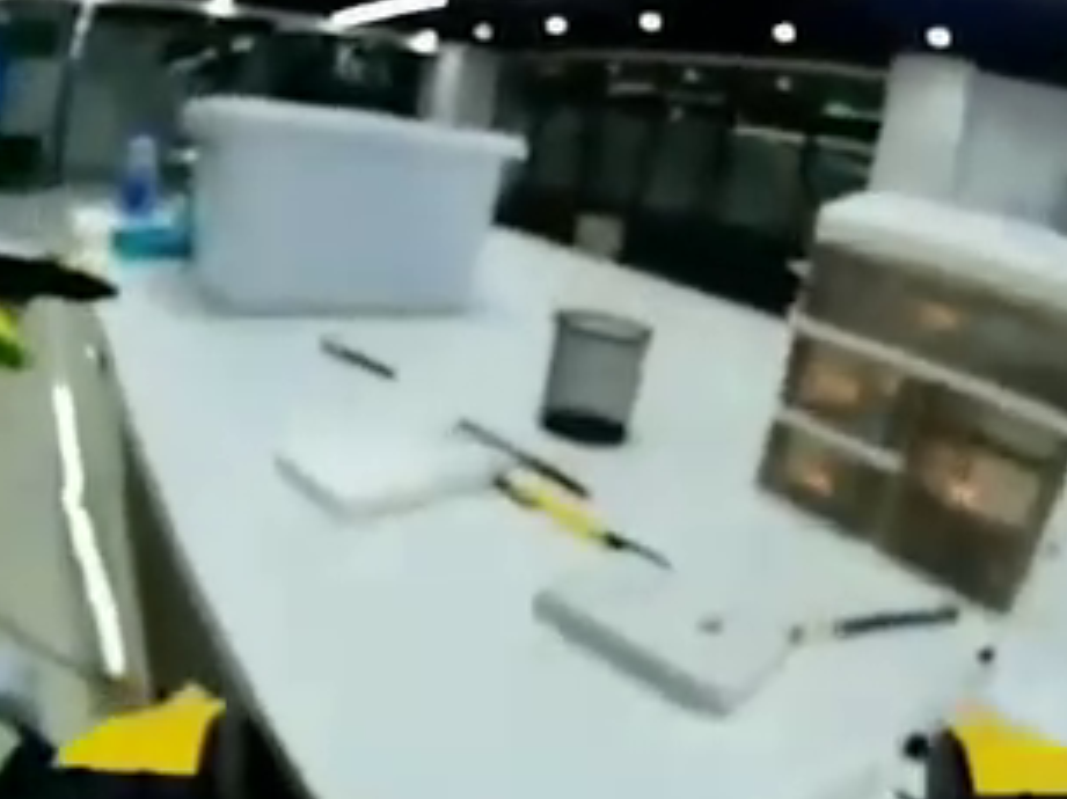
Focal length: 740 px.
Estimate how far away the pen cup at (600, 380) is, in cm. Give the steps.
True span ≈ 7.4 cm
Endpoints: (549, 369), (638, 388)
Apparent span = √((638 − 549)² + (388 − 369)²) = 91 px
Distance from the camera = focal length × true span ÷ apparent span = 740 × 7.4 ÷ 91 = 60.2 cm
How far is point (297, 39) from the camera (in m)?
5.557
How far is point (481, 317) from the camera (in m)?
0.993
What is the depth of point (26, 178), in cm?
466.6
